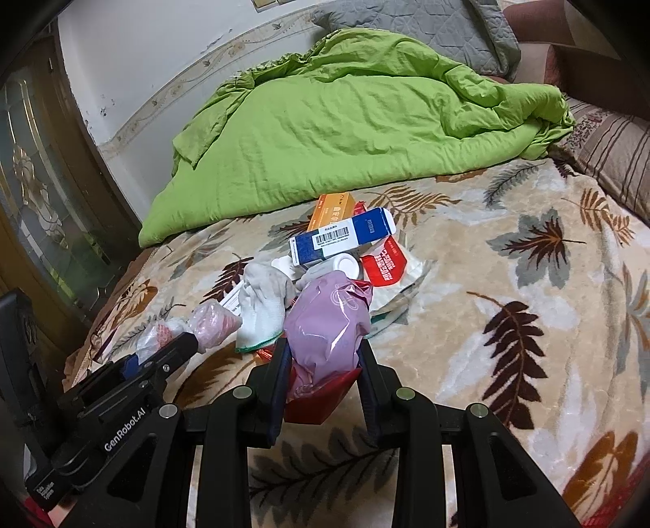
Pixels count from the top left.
Sliding the purple bag at [326, 325] over to the blue-and-white box at [323, 243] would move it in the image in this vertical direction: up.
toward the purple bag at [326, 325], the camera-relative depth direction for the blue-and-white box at [323, 243]: closer
